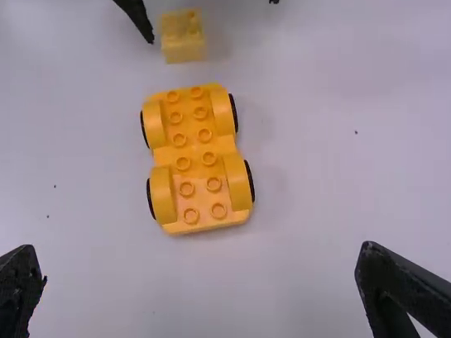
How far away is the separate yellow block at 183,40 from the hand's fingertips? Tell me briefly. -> I'd put it at 0.180 metres.
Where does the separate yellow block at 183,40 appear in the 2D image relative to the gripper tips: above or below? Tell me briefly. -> The separate yellow block at 183,40 appears above the gripper tips in the 2D image.
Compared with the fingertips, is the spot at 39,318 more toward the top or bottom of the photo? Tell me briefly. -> The spot at 39,318 is nearer the bottom of the photo than the fingertips.
